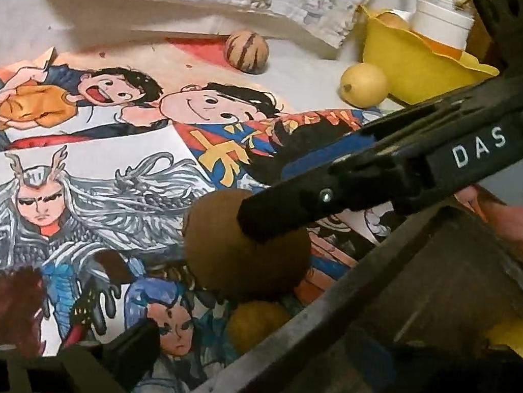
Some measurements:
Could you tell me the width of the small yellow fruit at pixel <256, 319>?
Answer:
The small yellow fruit at pixel <256, 319>: about 2.7 cm.
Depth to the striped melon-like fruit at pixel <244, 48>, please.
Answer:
The striped melon-like fruit at pixel <244, 48> sits about 38.6 cm away.
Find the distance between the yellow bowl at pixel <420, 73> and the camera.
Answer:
41.7 cm from the camera.
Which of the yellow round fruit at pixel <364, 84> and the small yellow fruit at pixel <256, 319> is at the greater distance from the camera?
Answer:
The yellow round fruit is farther.
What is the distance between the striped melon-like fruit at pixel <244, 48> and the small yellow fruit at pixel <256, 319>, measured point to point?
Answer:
I get 33.2 cm.
